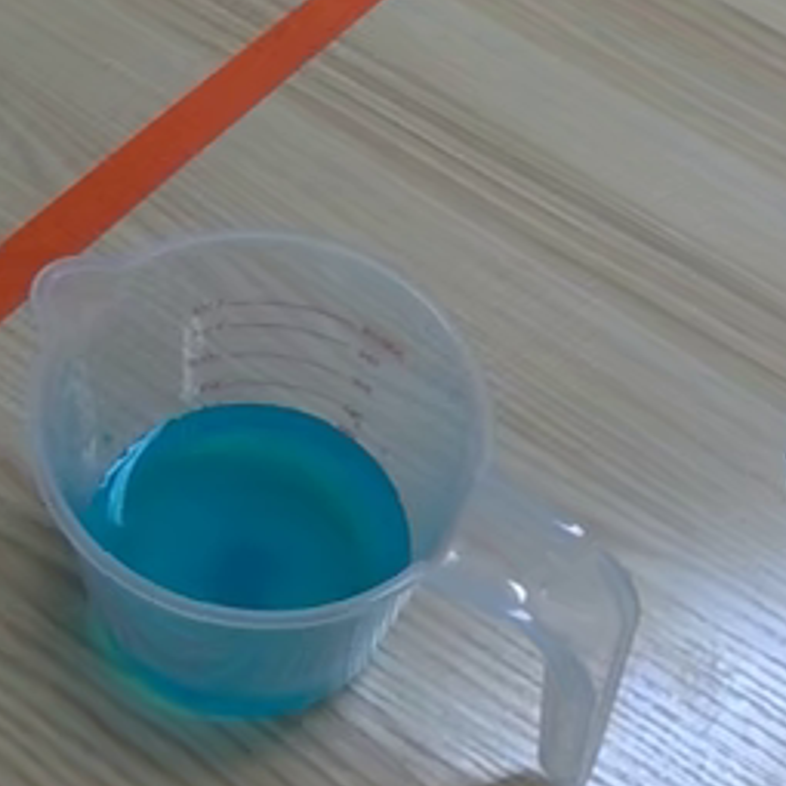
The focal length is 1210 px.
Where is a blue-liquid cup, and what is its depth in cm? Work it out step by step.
Location: (171, 331)
Endpoints: (274, 713), (380, 266)
Size in pixels = sqrt((380 - 274)^2 + (713 - 266)^2) = 459 px
Real size ≈ 10.6 cm
Distance from the camera = focal length * real size / size in pixels = 1210 * 10.6 / 459 = 27.9 cm
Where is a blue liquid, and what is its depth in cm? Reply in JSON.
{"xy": [238, 507], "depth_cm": 31.0}
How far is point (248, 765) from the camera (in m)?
0.29
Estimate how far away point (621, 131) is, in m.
0.44
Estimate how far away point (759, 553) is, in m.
0.35
